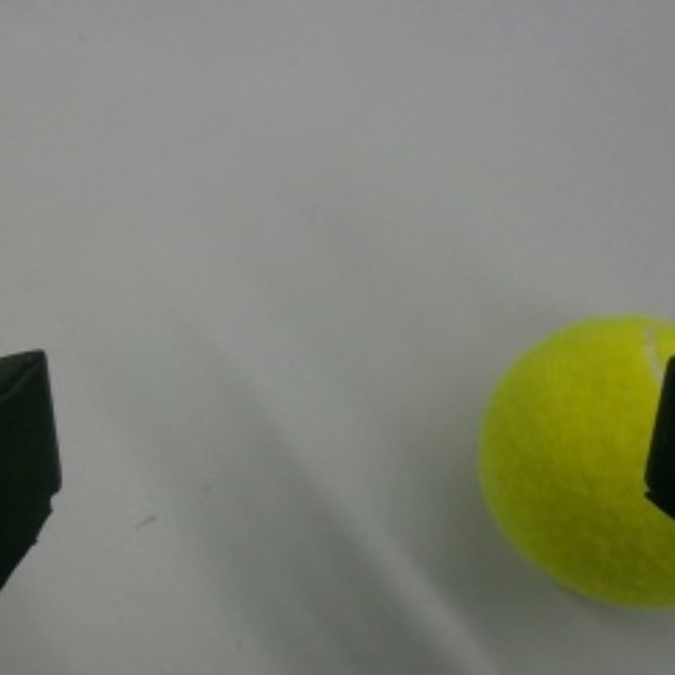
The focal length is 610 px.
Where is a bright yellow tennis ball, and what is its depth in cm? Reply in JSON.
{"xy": [572, 414], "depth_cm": 12.4}
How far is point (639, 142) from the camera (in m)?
0.225
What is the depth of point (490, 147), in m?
0.226
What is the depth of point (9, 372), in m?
0.078
